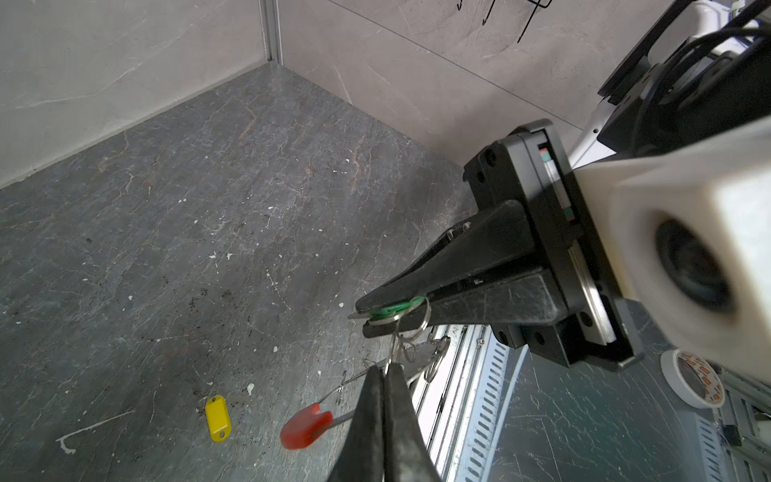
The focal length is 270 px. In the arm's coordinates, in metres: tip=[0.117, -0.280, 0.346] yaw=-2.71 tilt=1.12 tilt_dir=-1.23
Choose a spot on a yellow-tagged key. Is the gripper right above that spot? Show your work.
Yellow-tagged key: pixel (218, 417)
Spot straight below the gripper: (382, 384)
Gap right in the picture ≈ -0.144 m
Gap up in the picture ≈ 0.011 m, after correcting for the viewing angle (in raw pixels, the point is below the landing spot)
Picture right, in the arm's axes = (cos(yaw), sin(yaw)) = (cos(-2.71), sin(-2.71)) = (-0.908, -0.418)
Picture up, in the arm's axes = (-sin(yaw), cos(yaw)) = (0.418, -0.908)
Move = gap right × picture right + gap up × picture up = -0.144 × (-0.908, -0.418) + 0.011 × (0.418, -0.908) = (0.135, 0.050) m
Target = tip + move = (0.117, -0.280) + (0.135, 0.050) = (0.252, -0.230) m
Distance to move = √(0.135² + 0.050²) = 0.144 m
Lined up (within 0.02 m)? 0.144 ≥ 0.02, so no
